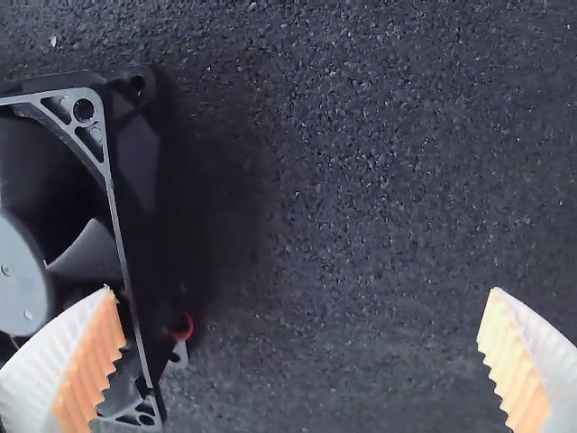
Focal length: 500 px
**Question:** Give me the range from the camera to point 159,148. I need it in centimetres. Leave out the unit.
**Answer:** 11.7

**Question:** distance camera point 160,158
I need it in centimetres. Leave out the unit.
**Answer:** 11.8

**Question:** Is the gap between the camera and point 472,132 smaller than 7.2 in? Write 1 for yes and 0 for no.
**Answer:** 1

